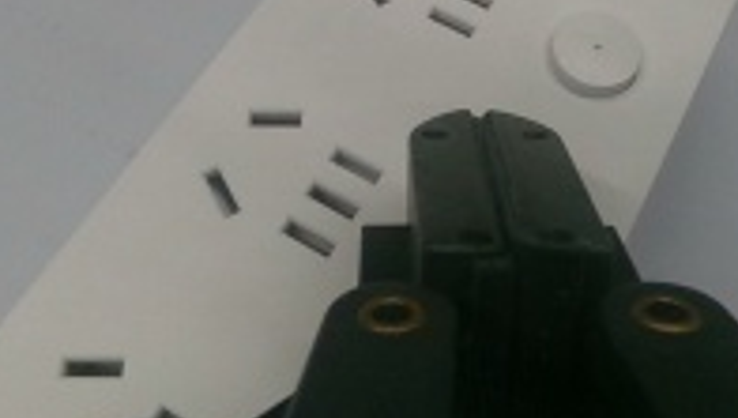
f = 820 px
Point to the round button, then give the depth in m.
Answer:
[596, 50], 0.127 m
